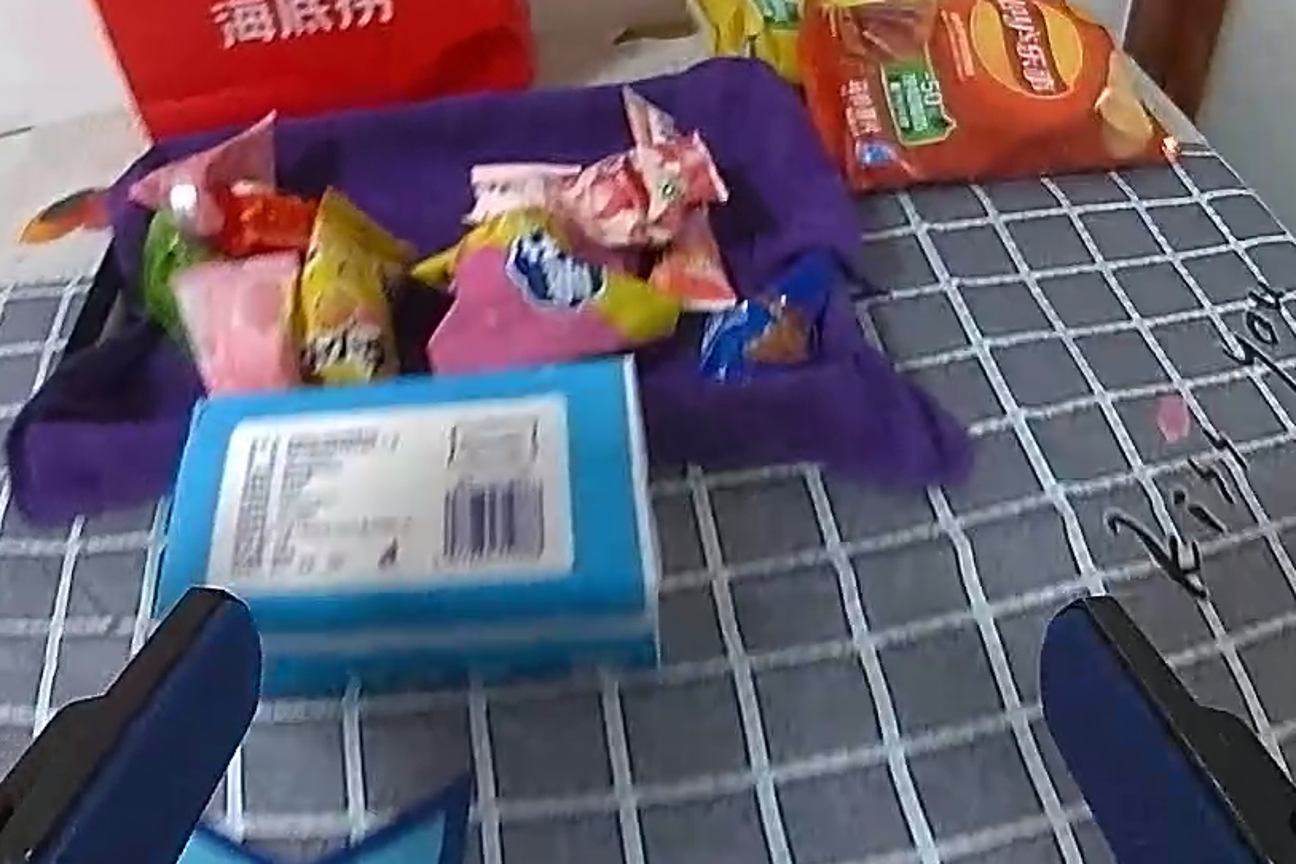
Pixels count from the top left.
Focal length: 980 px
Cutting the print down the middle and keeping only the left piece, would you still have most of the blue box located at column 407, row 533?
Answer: yes
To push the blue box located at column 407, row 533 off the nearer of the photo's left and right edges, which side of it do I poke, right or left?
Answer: right
